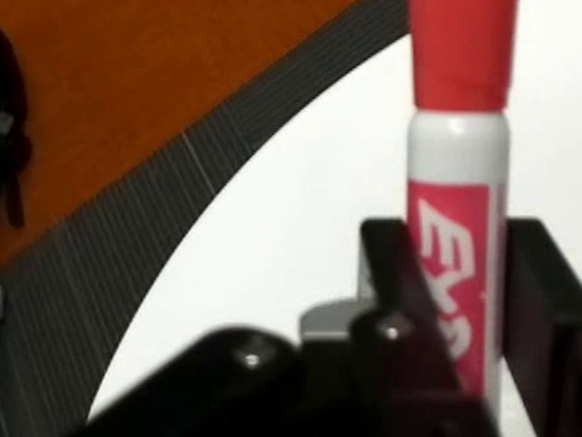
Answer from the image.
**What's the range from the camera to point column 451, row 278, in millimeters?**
about 156mm

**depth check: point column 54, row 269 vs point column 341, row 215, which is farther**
point column 54, row 269

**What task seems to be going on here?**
Gripping a marker

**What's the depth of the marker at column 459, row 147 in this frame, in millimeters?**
about 153mm

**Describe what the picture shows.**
A dark gripper holds an upright red-and-white marker over a round white surface, with a dark striped strip and an orange-brown area beyond it.

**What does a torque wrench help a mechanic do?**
It helps tighten a bolt or nut to a specific torque.

